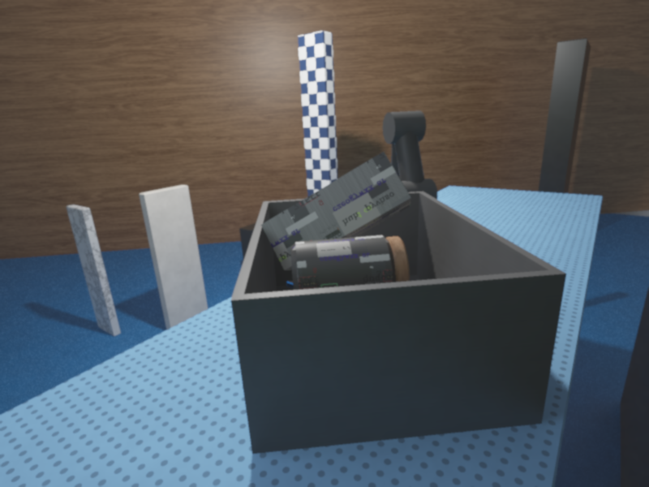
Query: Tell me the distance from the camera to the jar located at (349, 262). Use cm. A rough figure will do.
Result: 40 cm, roughly.
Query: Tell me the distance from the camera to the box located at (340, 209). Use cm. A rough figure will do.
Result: 53 cm, roughly.
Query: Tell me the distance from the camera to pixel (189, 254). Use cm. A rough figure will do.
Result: 217 cm, roughly.
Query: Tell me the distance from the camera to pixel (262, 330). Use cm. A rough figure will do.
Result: 34 cm, roughly.
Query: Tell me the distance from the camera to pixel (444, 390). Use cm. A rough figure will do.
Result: 38 cm, roughly.
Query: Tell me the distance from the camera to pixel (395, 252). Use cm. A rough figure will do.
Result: 41 cm, roughly.
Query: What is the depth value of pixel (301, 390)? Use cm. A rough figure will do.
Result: Its depth is about 36 cm.
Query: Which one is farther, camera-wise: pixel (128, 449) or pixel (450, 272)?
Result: Pixel (450, 272), I'd say.
